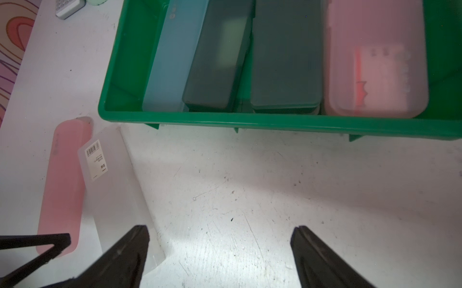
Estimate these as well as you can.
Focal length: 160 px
Q1. Where should a highlight box go to cover the wide frosted pink case @ column 375, row 63, right or left?
A1. right

Q2. To get the wide frosted pink case @ column 375, row 63 more centred, should the arm rotate the camera a bit right?
A2. yes

